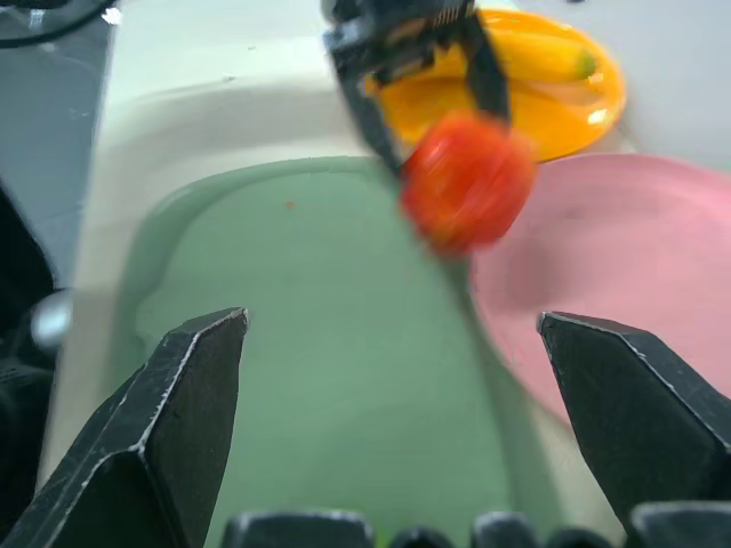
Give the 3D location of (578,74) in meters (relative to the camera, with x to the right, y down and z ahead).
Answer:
(0.163, -0.149, 0.336)

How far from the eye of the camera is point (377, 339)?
24.3cm

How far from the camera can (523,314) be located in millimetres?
245

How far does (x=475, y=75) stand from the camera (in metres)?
0.253

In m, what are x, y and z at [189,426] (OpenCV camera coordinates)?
(-0.026, 0.023, 0.069)

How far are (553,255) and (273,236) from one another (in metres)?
0.170

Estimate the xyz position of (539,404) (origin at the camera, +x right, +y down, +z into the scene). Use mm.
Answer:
(88, 65, 221)

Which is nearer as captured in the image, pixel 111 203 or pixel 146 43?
pixel 111 203

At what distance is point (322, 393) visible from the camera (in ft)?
0.747

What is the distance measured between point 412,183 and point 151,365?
0.174 m

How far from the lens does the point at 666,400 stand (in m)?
0.064

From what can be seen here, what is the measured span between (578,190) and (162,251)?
266mm

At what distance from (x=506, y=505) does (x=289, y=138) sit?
27.4 cm

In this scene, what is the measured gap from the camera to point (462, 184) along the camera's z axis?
0.207 meters

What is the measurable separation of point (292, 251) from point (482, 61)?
0.153 m

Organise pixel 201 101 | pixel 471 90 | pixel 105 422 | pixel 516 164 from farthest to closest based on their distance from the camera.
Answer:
pixel 201 101 > pixel 471 90 > pixel 516 164 > pixel 105 422

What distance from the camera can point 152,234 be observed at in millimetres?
286

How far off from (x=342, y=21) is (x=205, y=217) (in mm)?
145

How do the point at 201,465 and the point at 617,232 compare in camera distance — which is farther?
the point at 617,232

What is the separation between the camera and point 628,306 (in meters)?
0.251

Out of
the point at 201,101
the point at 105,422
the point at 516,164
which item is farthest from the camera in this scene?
the point at 201,101

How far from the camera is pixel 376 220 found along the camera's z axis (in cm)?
28.8
